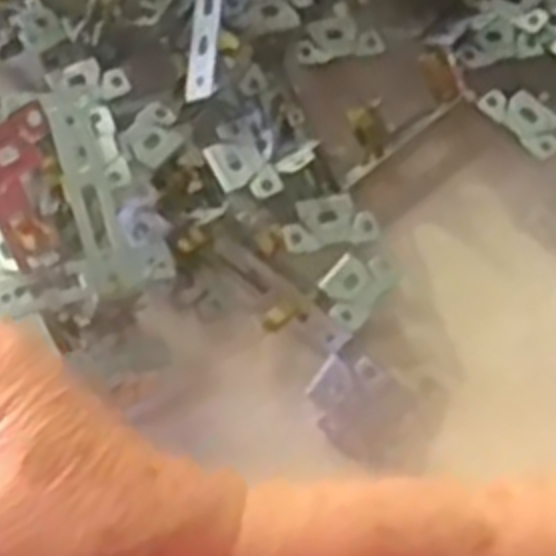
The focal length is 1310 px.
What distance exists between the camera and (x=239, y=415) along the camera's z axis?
1.421 ft

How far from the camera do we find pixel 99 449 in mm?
317

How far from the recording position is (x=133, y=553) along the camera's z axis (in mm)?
310

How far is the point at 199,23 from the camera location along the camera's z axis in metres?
0.456

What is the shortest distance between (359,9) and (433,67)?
0.154 ft

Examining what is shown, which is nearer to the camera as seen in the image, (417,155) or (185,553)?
(185,553)

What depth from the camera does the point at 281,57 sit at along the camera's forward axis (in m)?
0.486

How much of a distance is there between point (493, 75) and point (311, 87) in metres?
0.067

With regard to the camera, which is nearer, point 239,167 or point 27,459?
point 27,459

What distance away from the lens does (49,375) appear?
327mm

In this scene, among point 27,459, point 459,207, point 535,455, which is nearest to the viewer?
point 27,459

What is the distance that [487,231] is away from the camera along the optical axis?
478 millimetres

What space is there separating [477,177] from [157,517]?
22.1 centimetres

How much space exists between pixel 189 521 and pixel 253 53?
0.214 m

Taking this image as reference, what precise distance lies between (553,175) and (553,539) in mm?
182

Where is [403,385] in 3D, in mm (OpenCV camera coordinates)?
(42, 36, 446)

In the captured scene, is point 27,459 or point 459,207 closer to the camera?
point 27,459

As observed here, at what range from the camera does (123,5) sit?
0.477 meters

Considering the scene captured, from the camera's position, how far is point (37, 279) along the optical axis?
41.6 cm

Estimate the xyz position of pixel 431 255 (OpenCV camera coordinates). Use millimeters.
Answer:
(54, -8, 471)

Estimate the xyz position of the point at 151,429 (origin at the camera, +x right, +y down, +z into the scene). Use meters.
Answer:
(-0.041, 0.049, 0.424)

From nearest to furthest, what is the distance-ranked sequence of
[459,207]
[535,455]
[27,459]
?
[27,459]
[535,455]
[459,207]

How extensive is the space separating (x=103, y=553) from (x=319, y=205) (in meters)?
0.175
